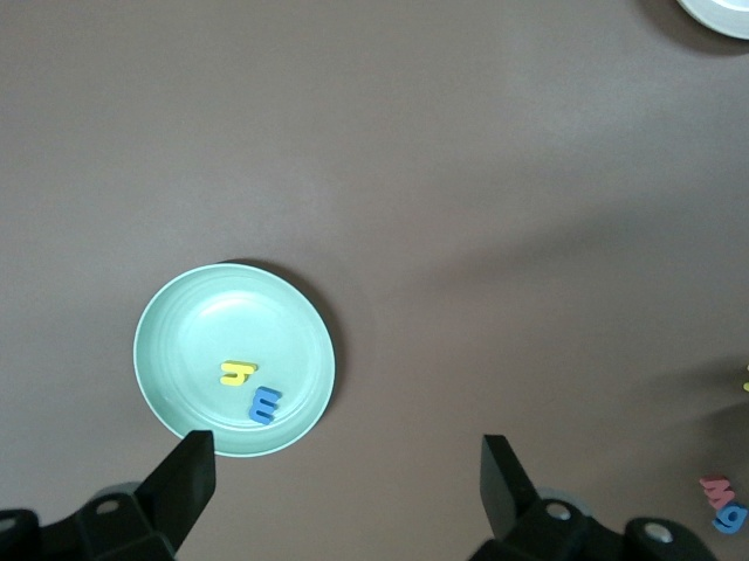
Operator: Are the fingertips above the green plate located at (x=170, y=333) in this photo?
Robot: Nope.
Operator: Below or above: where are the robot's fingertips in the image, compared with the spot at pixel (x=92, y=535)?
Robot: Above.
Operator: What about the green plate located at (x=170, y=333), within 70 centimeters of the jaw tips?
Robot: Yep.
